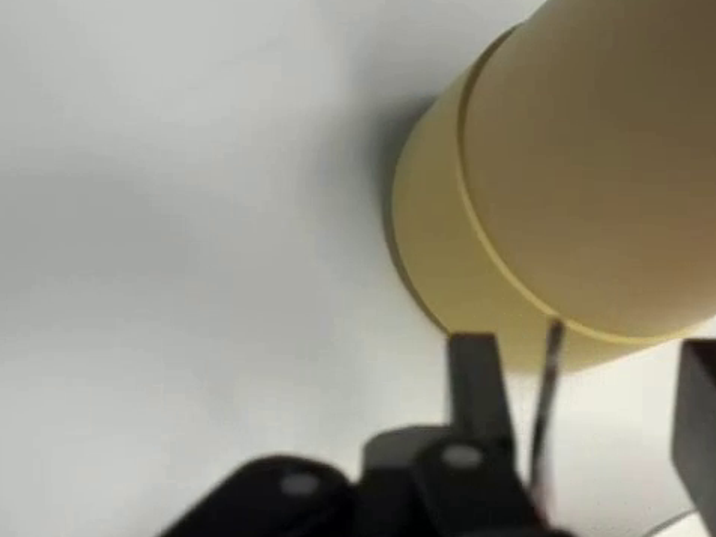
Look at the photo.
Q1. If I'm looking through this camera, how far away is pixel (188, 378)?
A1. 28.4 cm

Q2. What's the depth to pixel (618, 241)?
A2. 24.2 cm

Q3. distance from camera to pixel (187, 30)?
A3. 31.2 cm

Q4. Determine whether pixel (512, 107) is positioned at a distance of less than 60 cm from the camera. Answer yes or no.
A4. yes

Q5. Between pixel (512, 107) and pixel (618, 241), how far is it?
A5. 4.0 cm

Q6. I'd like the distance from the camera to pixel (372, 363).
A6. 30.4 cm

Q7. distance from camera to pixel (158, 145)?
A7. 29.9 cm

